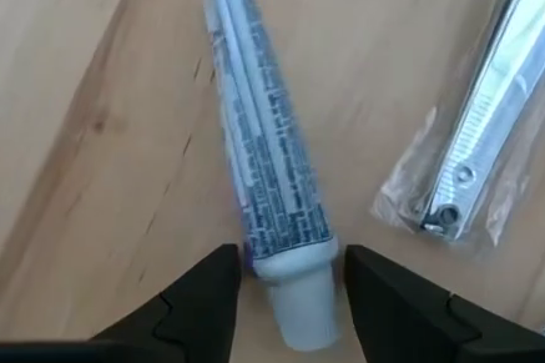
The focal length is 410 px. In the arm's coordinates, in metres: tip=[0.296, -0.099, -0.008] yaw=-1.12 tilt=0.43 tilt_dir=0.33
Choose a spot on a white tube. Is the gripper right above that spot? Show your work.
White tube: pixel (291, 240)
Where the gripper would land: (293, 266)
Offset right in the picture ≈ -0.003 m
Offset up in the picture ≈ 0.008 m
Picture right, in the arm's axes = (cos(yaw), sin(yaw)) = (cos(-1.12), sin(-1.12)) = (0.436, -0.900)
Picture up, in the arm's axes = (-sin(yaw), cos(yaw)) = (0.900, 0.436)
Move = offset right · picture right + offset up · picture up = -0.003 · (0.436, -0.900) + 0.008 · (0.900, 0.436) = (0.006, 0.006) m
Goal = tip + move = (0.296, -0.099) + (0.006, 0.006) = (0.302, -0.093) m
Distance to move = √(0.006² + 0.006²) = 0.008 m
Lined up (within 0.02 m)? 0.008 < 0.02, so yes
